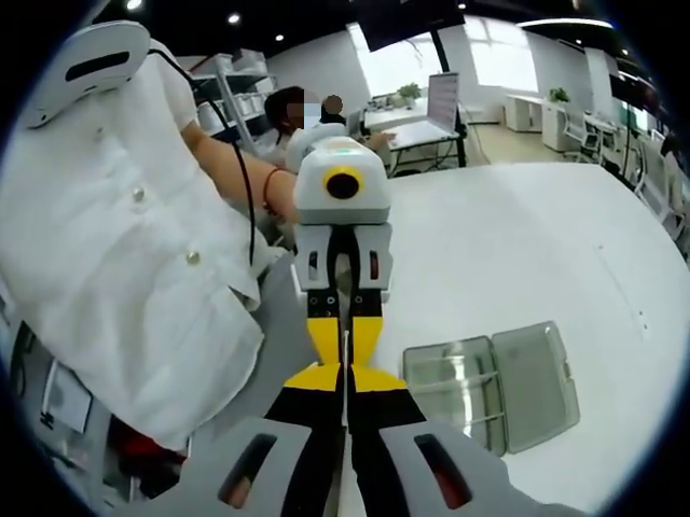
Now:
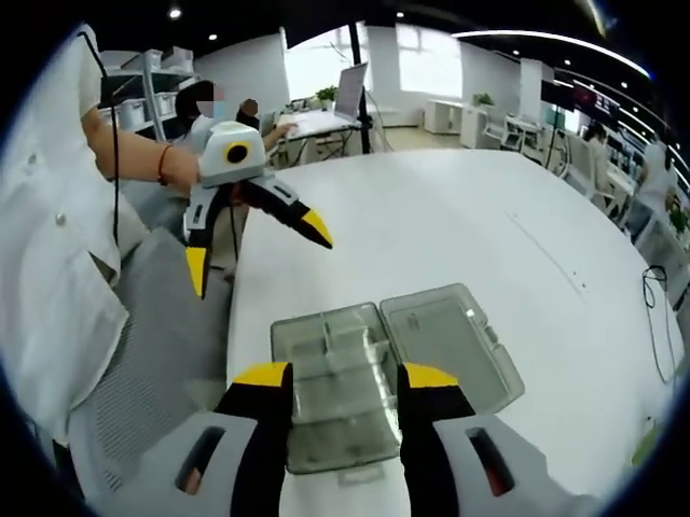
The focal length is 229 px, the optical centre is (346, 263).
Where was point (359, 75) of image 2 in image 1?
[450, 85]
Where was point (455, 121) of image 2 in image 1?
[535, 118]
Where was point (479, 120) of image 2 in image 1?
[558, 118]
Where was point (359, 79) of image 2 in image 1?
[450, 88]
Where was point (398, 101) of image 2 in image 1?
[478, 97]
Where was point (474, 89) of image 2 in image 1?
[549, 83]
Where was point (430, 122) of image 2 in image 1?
[511, 119]
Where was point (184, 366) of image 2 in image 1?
hidden
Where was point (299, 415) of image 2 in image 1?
hidden
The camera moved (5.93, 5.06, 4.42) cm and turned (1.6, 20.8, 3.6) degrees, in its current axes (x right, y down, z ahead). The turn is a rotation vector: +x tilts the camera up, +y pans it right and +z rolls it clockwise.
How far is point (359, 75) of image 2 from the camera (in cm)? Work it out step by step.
In image 1: (450, 85)
Lens distortion: too large to triangulate
Depth ~ 60.2 cm
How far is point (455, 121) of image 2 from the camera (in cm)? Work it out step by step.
In image 1: (535, 118)
Lens distortion: too large to triangulate
Depth ~ 359.5 cm
